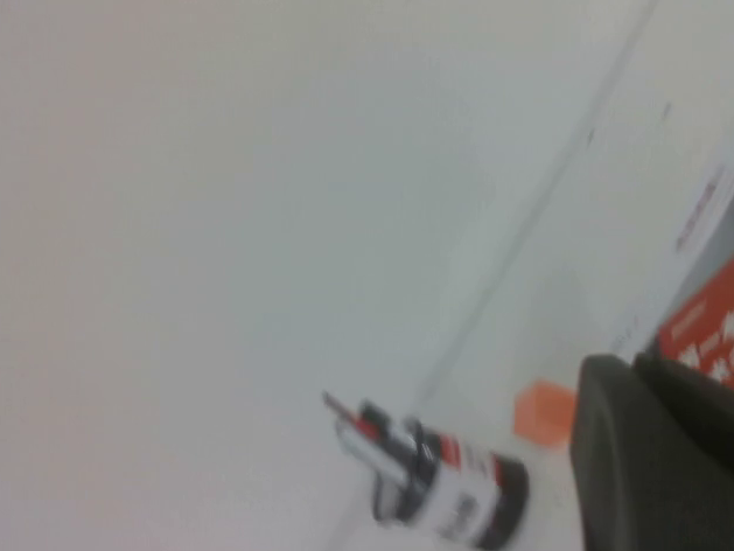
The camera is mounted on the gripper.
Query: What's the z-distance of the spot at pixel (236, 530) from the camera? Measure in centimeters. Reply in plain English.
Result: Roughly 90.5 cm from the viewpoint.
Query: What distance is the spot at pixel (247, 166) from the camera at? Measure in centimeters. Reply in plain English.
Result: Roughly 74.5 cm.
Query: depth of the spot at pixel (55, 238)
Measure in centimeters. Reply in plain English.
Result: The camera is 74.1 cm from the spot at pixel (55, 238).
Query: depth from camera for the spot at pixel (412, 188)
Measure in centimeters. Reply in plain English.
Result: Looks like 77.8 cm.
Query: Compute the depth of the spot at pixel (345, 179) in camera coordinates. Measure in centimeters. Reply in plain English.
Result: Roughly 76.5 cm from the viewpoint.
Query: What depth would a depth sensor at the camera report for the spot at pixel (205, 263)? Measure in centimeters. Reply in plain English.
Result: It's about 77.8 cm away.
